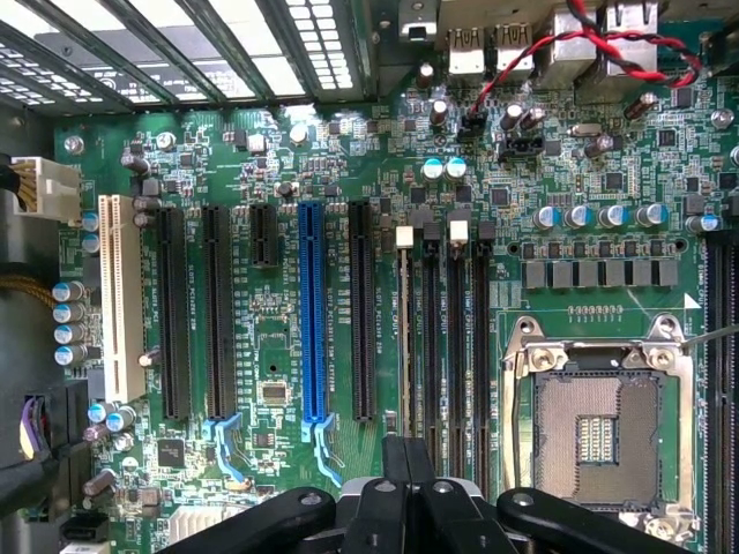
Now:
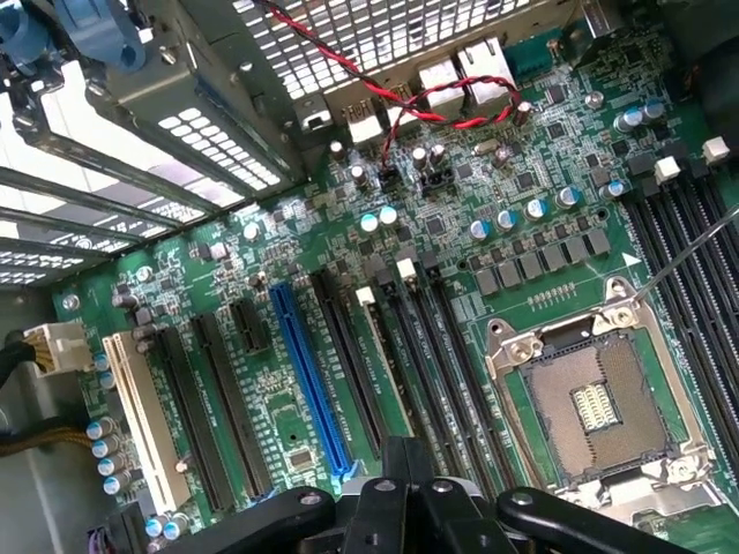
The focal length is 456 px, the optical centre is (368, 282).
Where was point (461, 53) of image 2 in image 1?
[610, 9]
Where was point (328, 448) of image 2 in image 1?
[308, 392]
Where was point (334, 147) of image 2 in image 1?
[424, 70]
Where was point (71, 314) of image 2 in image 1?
[70, 157]
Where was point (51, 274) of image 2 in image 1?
[61, 103]
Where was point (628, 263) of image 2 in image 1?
[687, 306]
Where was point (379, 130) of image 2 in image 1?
[481, 69]
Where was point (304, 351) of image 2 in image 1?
[316, 282]
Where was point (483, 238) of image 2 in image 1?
[548, 227]
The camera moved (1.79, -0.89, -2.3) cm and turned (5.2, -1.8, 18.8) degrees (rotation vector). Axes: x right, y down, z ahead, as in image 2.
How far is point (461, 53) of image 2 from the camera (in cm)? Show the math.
Match in image 1: (610, 9)
Lens distortion: small
With the camera's turn undone = (610, 9) rotated by (-5.2, 1.8, -18.8) degrees = (524, -3)
Disparity in x = 524 − 461 = 63 px
Pixels from centre = 524 − 368 = 156 px
Depth = (focal length × move right − pixels from centre × move ahead) / disparity = (456 × 1.79 − 156 × (-2.3)) / 63 = (816.24 − (-358.8)) / 63 = 1175.04 / 63 = 18.7 cm
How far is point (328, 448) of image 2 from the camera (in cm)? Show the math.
Match in image 1: (308, 392)
Lens distortion: small
With the camera's turn undone = (308, 392) rotated by (-5.2, 1.8, -18.8) degrees = (367, 447)
Disparity in x = 367 − 328 = 39 px
Pixels from centre = 367 − 368 = -1 px
Depth = (focal length × move right − pixels from centre × move ahead) / disparity = (456 × 1.79 − (-1) × (-2.3)) / 39 = (816.24 − 2.3) / 39 = 813.94 / 39 = 20.9 cm
